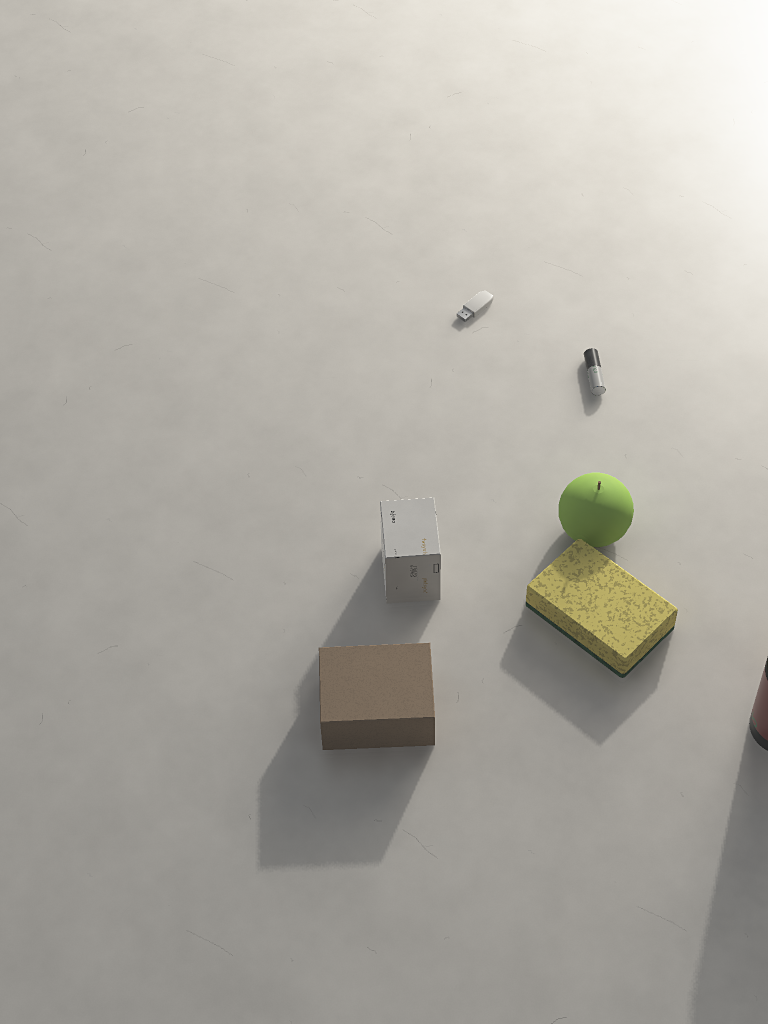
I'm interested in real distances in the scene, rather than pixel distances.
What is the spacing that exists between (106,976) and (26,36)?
116.8 centimetres

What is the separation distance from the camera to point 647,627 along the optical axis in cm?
154.3

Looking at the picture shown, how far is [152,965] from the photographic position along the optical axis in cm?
140.0

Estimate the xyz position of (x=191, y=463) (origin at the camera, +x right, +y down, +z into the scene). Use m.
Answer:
(-0.184, -0.046, 1.700)

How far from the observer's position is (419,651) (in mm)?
1513

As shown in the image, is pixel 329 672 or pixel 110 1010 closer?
pixel 110 1010

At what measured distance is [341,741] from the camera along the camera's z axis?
1.500 m

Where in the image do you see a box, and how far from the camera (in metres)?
[376, 696], 1.487 metres

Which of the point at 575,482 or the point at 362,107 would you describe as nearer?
the point at 575,482

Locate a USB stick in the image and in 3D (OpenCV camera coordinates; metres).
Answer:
[475,305], at (0.093, -0.209, 1.805)

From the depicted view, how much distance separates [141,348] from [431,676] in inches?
19.94

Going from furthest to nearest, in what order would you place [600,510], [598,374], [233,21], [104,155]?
[233,21]
[104,155]
[598,374]
[600,510]

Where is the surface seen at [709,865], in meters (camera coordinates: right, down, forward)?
(0.263, 0.286, 1.442)

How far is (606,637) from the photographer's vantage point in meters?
1.538

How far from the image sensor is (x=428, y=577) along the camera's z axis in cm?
157.1

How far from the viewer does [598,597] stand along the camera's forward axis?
1563 millimetres

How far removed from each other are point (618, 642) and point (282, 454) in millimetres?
383

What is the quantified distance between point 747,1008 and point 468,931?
0.729 feet

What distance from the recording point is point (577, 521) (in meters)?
1.593
